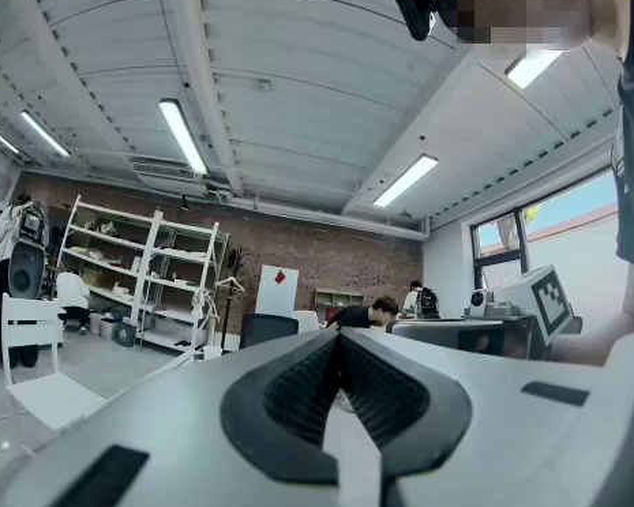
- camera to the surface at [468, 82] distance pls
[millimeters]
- 1050 mm
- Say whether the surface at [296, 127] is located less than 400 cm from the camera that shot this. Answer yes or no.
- Yes
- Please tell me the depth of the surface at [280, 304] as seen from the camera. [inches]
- 113.8 in
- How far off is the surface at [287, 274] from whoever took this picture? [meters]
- 2.982 m
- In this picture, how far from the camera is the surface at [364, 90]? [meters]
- 1.406 m
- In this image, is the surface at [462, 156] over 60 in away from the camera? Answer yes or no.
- Yes
